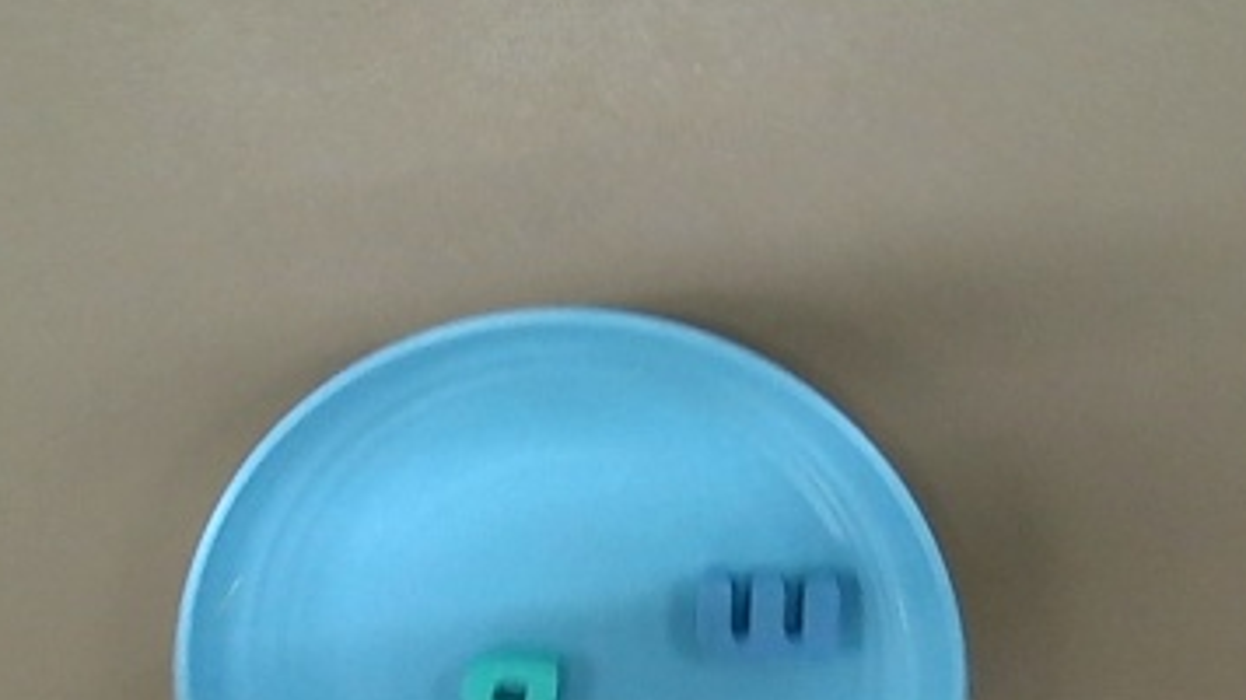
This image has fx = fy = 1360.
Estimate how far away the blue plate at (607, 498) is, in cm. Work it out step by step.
Real span ~ 19.7 cm
Edges: (176, 677), (964, 677)
Span in the image = 964 - 176 = 788 px
Depth = focal length * real span / span in the image = 1360 * 19.7 / 788 = 34.0 cm
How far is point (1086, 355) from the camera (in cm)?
33.9
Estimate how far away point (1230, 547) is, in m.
0.351
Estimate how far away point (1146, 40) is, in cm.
31.9
